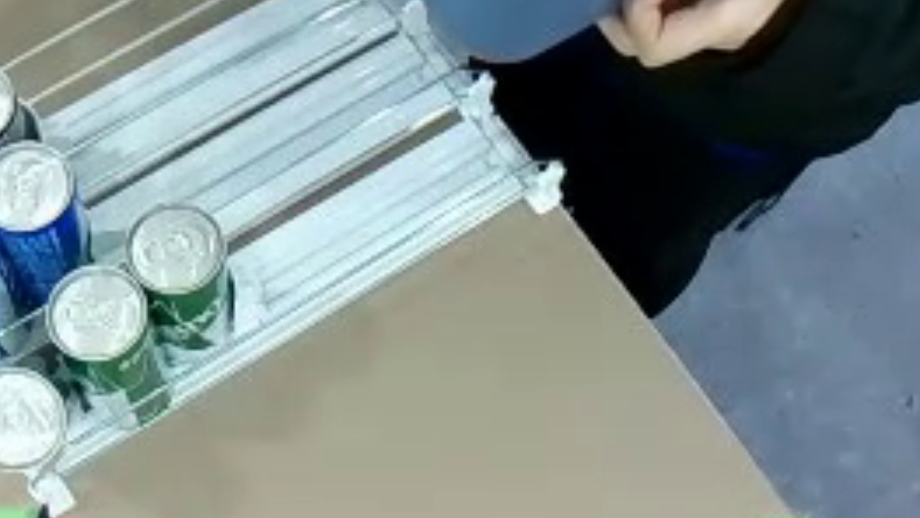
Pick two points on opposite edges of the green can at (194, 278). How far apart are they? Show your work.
Actual size ≈ 4.7 cm
Edge pixels: (138, 278), (229, 278)
Size in pixels = 229 - 138 = 91 px
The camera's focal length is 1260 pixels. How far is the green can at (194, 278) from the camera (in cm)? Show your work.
Distance from the camera = focal length * actual size / size in pixels = 1260 * 4.7 / 91 = 65.1 cm
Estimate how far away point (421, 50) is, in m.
0.850
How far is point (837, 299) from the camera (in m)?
1.789
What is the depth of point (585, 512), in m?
0.735
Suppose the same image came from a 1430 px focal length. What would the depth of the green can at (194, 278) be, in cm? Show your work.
Distance from the camera = focal length * actual size / size in pixels = 1430 * 4.7 / 91 = 73.9 cm
